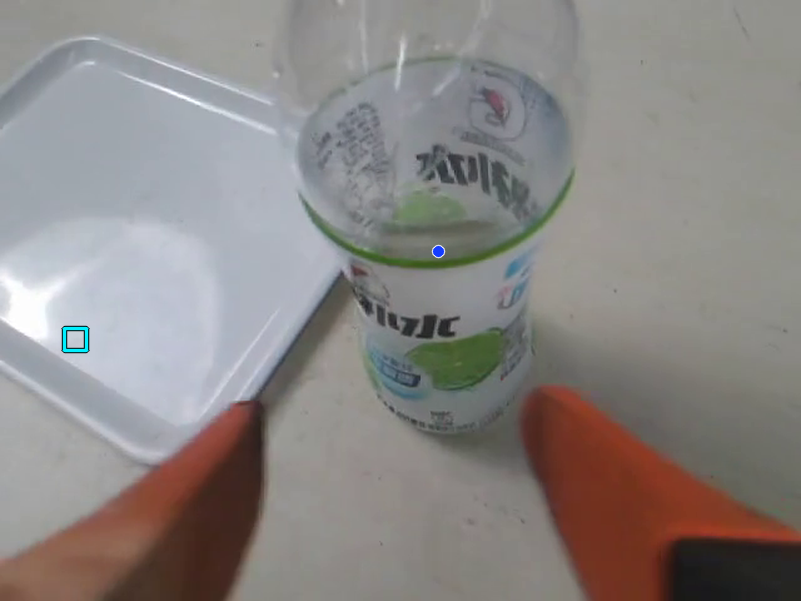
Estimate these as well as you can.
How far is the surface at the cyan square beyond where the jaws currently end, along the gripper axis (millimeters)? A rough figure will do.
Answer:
179 millimetres
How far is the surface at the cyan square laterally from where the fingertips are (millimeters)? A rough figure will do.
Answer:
left by 160 millimetres
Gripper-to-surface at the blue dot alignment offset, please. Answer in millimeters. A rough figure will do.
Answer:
right by 8 millimetres, up by 27 millimetres
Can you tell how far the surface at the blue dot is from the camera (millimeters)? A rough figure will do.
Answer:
148 millimetres
